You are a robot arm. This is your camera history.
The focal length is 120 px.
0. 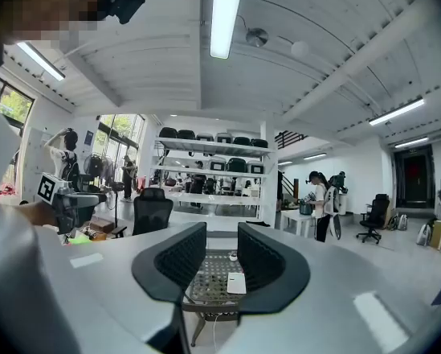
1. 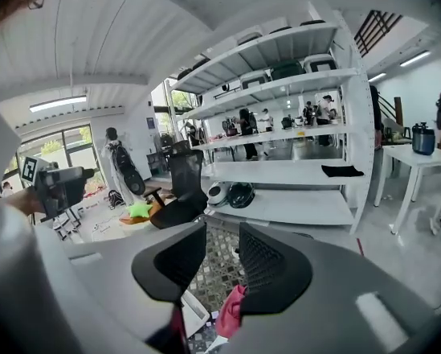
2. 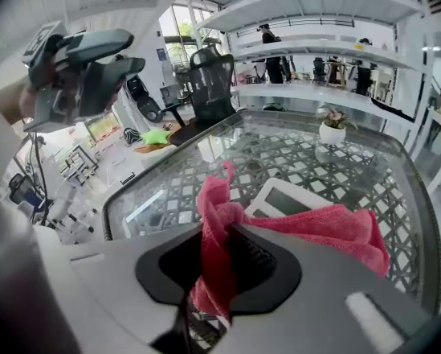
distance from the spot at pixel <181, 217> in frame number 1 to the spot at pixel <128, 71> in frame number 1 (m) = 2.85
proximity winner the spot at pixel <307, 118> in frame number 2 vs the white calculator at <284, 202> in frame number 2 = white calculator at <284, 202> in frame number 2
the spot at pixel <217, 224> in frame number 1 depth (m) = 0.65
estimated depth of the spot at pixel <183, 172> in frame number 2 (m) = 0.27
